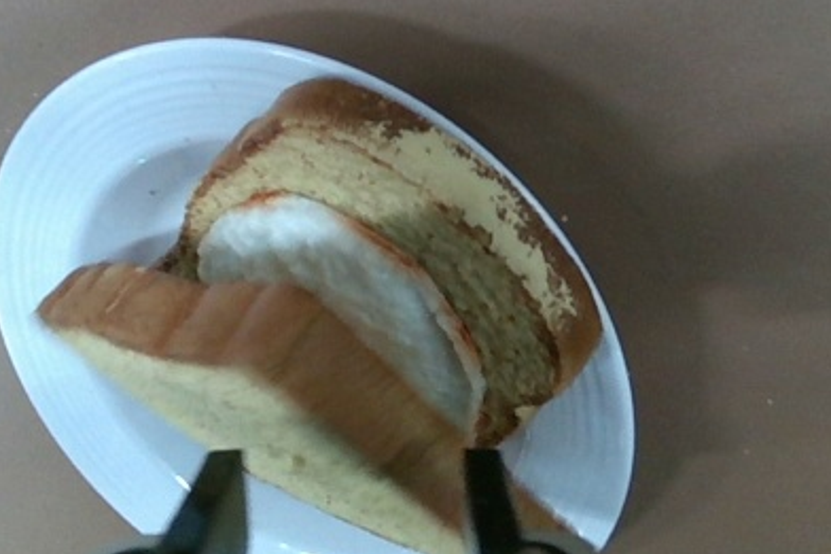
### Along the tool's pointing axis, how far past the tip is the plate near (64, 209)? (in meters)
0.096 meters

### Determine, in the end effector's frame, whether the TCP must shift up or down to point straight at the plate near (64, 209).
up

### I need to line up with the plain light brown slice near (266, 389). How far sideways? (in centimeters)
left 1.6 centimeters

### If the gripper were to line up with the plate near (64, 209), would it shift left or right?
left

